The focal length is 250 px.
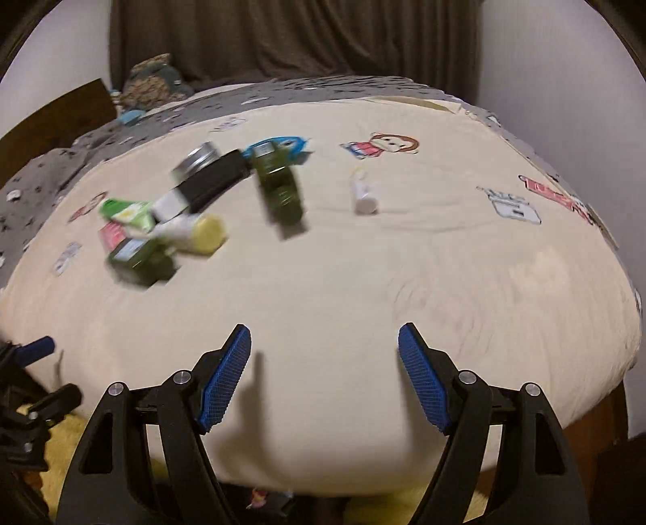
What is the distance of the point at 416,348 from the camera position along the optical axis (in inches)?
3.60

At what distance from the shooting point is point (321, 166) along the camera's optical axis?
0.277m

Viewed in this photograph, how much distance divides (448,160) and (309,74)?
52.16 inches

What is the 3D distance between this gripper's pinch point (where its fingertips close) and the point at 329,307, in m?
0.026

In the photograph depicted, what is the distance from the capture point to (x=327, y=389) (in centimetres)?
12.0

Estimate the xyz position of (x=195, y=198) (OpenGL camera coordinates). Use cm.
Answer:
(-13.0, 6.8, -22.6)

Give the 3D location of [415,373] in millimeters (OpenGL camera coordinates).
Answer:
(38, -44, -90)

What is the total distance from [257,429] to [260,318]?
0.068m

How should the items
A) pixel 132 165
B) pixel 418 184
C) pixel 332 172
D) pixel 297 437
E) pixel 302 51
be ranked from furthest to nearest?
pixel 302 51, pixel 132 165, pixel 332 172, pixel 418 184, pixel 297 437

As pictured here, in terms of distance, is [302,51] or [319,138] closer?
[319,138]

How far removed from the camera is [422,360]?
8.4 centimetres

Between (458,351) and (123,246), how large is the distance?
0.278m

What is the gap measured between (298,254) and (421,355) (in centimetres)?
12.1

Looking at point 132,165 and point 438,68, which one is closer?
point 132,165

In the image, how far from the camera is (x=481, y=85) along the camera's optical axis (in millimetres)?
1108

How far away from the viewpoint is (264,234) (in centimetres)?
20.3

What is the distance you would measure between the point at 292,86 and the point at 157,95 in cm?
110.7

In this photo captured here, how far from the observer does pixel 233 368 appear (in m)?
0.089

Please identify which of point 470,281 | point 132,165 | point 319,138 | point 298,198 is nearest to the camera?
point 470,281

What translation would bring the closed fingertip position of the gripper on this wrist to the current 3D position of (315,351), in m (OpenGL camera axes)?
(-0.005, -0.012, -0.005)

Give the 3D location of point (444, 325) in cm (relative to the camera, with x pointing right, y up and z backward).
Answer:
(7.4, -3.7, -13.5)

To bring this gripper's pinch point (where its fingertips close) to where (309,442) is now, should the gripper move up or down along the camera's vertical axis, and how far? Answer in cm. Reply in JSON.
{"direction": "down", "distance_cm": 5.4}

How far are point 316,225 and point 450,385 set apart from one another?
6.36 inches

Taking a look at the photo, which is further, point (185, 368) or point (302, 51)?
point (302, 51)

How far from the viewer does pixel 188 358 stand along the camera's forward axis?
0.133 meters

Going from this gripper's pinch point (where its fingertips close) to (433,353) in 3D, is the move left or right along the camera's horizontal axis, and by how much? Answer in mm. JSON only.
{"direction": "right", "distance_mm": 41}

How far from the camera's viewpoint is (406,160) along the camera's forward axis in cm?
28.1
